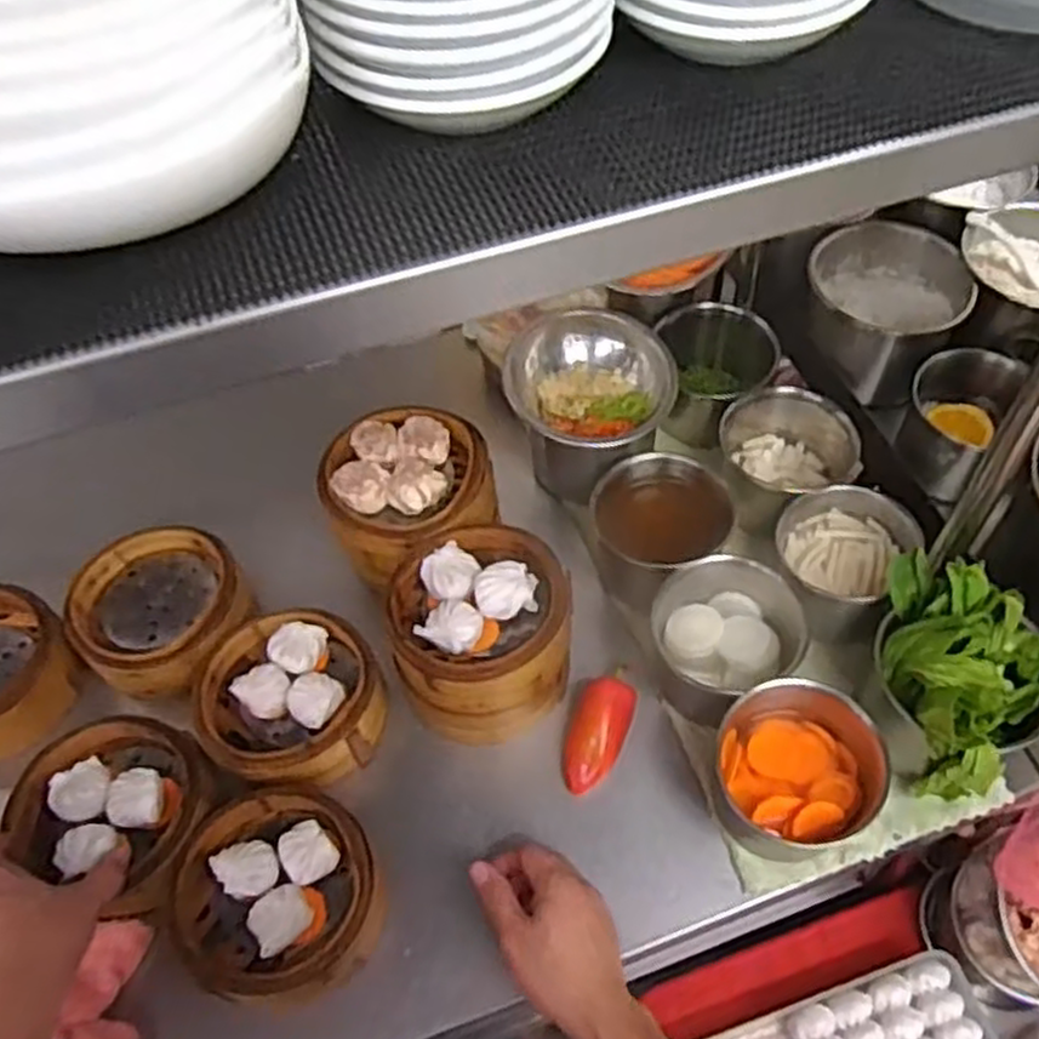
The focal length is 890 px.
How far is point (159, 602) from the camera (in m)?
0.759
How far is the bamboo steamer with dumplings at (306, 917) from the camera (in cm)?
66.4
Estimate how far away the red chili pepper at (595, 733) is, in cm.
74.0
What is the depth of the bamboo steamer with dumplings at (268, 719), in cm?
74.3
